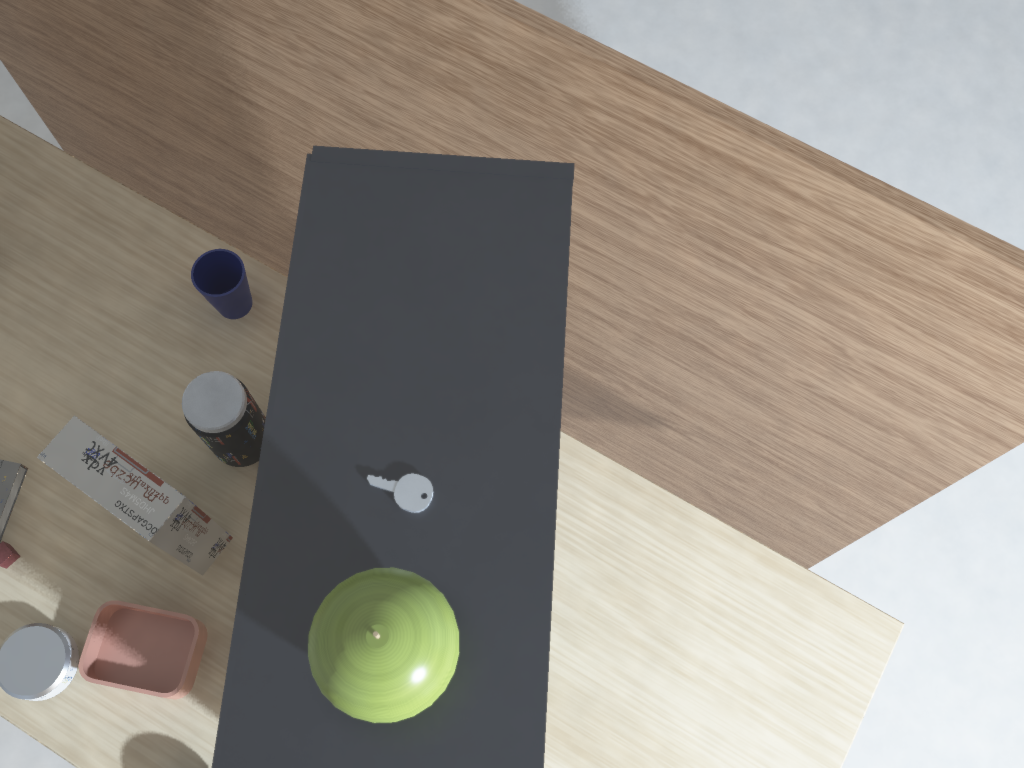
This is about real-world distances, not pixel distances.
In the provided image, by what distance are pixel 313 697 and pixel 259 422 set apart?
677 millimetres

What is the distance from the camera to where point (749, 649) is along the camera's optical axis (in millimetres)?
1217

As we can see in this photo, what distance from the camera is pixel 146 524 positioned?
3.415ft

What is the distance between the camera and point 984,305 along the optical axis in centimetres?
102.9

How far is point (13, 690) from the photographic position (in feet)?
3.765

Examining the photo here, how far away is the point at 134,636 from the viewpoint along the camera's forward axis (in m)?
1.202

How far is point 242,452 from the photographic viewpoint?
4.017 ft

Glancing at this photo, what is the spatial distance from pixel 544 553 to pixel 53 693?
817 mm

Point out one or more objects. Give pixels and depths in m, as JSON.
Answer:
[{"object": "cup", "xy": [221, 279], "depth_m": 1.334}, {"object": "key", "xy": [407, 491], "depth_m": 0.617}]

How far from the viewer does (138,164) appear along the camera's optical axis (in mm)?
2100

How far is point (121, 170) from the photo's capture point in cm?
219.7

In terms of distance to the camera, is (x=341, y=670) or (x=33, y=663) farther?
(x=33, y=663)

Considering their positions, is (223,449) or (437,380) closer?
(437,380)

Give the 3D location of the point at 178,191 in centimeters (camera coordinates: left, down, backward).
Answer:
(69.3, -40.0, -211.0)

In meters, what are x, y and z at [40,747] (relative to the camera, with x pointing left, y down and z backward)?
(0.906, 0.699, -1.953)

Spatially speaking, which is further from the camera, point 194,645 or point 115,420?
point 115,420

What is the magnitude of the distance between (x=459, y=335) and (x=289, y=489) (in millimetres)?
145

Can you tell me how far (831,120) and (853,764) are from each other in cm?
148.3
